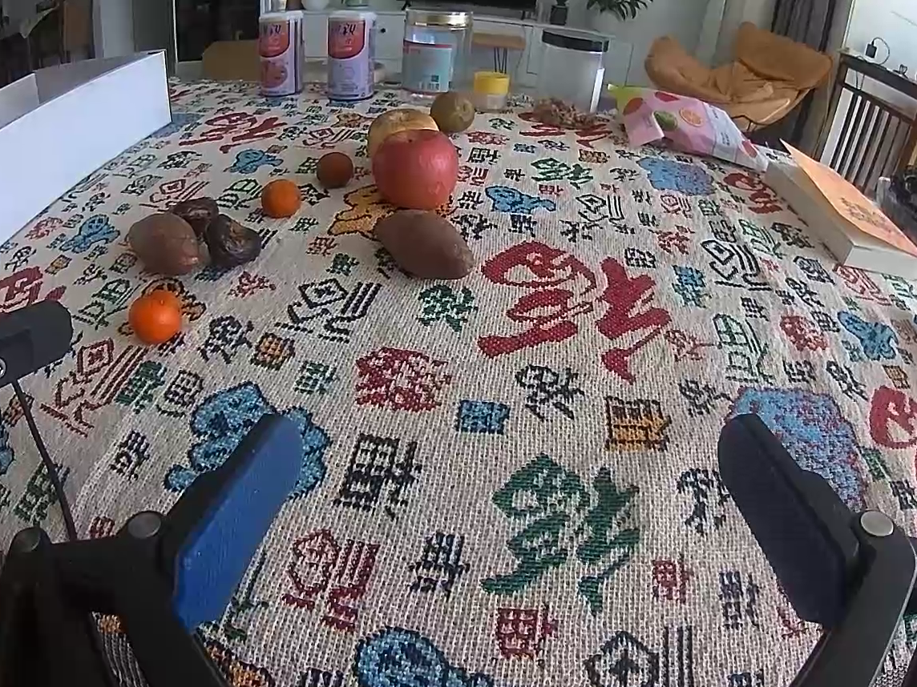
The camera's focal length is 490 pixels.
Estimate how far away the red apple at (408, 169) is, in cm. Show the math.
Physical span: about 6.6 cm
Opposite edges: (372, 169), (458, 169)
Apparent span = 458 - 372 = 86 px
Depth = focal length * physical span / apparent span = 490 * 6.6 / 86 = 37.6 cm
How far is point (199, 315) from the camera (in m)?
0.251
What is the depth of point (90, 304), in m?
0.242
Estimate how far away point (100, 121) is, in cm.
38.2
